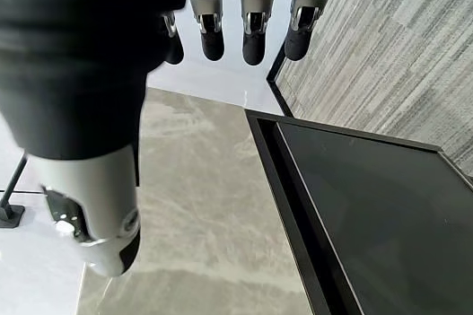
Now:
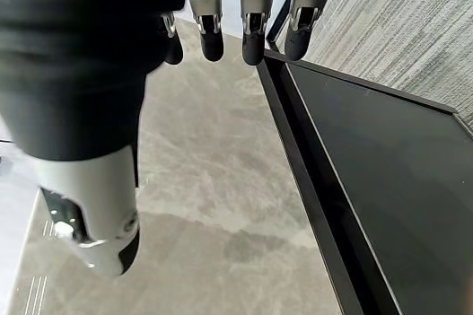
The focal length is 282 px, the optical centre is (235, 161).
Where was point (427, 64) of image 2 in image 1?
[416, 100]
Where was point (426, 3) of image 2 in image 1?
[410, 45]
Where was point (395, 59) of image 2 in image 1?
[386, 96]
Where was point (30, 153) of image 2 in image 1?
on the gripper
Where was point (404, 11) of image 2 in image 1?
[390, 53]
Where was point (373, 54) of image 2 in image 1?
[366, 92]
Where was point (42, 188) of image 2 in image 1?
on the gripper
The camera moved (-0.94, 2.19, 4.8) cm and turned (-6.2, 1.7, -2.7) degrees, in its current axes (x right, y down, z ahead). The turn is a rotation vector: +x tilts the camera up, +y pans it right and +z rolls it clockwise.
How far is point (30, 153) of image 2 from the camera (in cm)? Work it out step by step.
In image 1: it moves with the camera, so can't triangulate
Depth by eye ≈ 6.2 cm
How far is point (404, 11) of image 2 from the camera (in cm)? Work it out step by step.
In image 1: (390, 53)
Lens distortion: small
Corrected for the turn = (390, 53) rotated by (6.2, -1.7, 2.7) degrees = (392, 26)
Shift in y = 26 − 11 = 15 px
Pixels from centre = 26 − 161 = -135 px
Depth = (focal length × move down − pixels from centre × move ahead) / shift = (282 × 2.19 − (-135) × 4.8) / 15 = (617.58 − (-648)) / 15 = 1265.58 / 15 = 84.4 cm
